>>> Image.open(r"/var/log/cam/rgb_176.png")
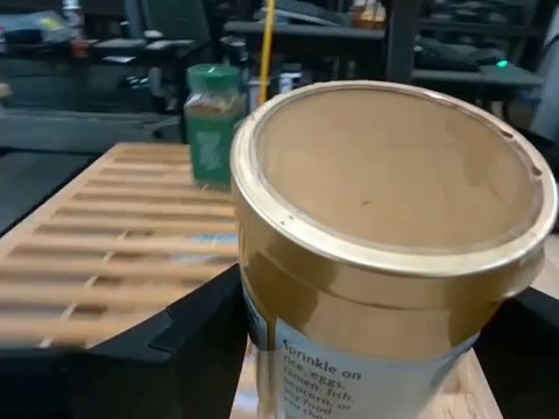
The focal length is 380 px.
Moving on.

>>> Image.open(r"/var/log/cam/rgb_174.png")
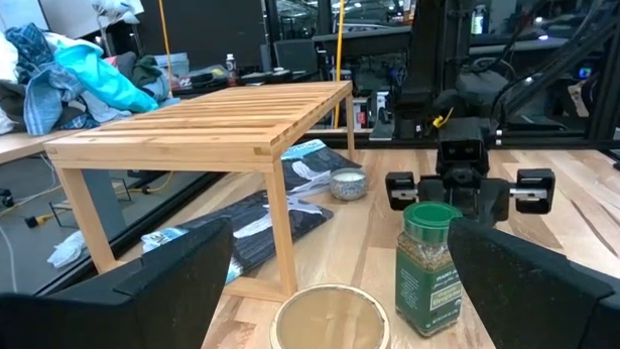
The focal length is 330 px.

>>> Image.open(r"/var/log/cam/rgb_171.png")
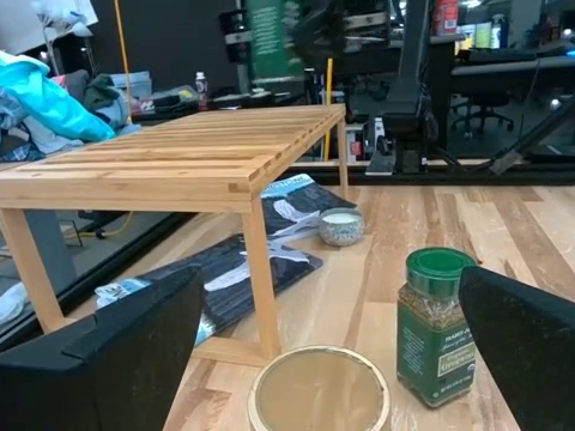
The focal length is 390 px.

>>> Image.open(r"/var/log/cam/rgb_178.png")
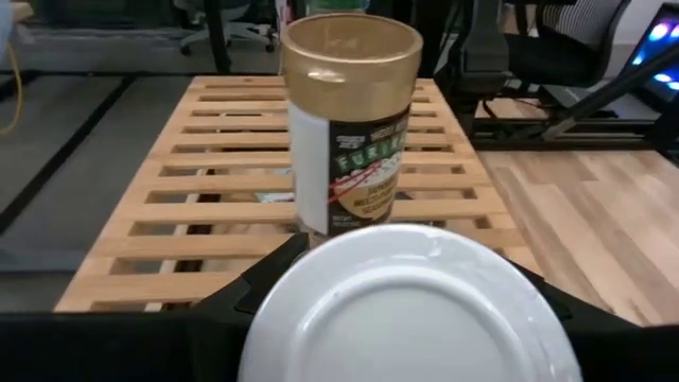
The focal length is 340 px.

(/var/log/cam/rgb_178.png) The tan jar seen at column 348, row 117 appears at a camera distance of 13.6 centimeters.
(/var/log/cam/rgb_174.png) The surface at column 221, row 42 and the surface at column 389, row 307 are 327.3 centimeters apart.
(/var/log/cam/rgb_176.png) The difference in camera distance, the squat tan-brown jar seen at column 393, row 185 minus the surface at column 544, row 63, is -163.8 centimeters.
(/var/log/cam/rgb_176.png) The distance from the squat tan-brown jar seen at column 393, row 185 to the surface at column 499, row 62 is 110.2 centimeters.
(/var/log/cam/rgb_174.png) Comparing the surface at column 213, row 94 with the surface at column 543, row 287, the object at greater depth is the surface at column 213, row 94.
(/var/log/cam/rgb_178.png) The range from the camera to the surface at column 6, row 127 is 175.0 centimeters.
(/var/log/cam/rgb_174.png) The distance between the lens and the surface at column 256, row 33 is 306.6 centimeters.
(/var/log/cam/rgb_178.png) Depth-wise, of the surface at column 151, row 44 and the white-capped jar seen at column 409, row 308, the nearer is the white-capped jar seen at column 409, row 308.
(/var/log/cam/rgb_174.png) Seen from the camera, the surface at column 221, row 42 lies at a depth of 312.8 centimeters.
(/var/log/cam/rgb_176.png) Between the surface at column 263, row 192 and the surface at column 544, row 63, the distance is 225.0 centimeters.
